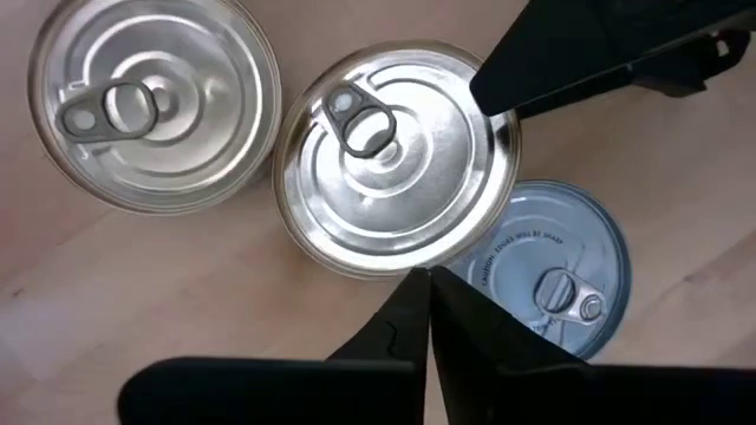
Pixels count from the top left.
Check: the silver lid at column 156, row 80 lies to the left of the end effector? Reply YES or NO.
YES

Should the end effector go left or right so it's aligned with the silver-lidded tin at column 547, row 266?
It's right for the silver-lidded tin at column 547, row 266.

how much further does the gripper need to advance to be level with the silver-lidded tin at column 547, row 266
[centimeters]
Estimated 5.8 centimeters.

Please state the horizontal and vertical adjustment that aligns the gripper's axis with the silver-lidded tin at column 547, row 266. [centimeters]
The gripper should go 6.5 centimeters right and 2.4 centimeters down.

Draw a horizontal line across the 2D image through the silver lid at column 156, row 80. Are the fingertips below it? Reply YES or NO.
YES.

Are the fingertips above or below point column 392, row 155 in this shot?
The fingertips appear below point column 392, row 155 in the shot.

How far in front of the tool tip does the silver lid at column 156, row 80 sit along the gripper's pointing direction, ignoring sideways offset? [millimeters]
About 46 millimeters, forward only.

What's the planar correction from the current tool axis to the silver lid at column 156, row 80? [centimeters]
The in-plane displacement from the gripper axis to the silver lid at column 156, row 80 amounts to 9.0 centimeters left and 5.5 centimeters up.

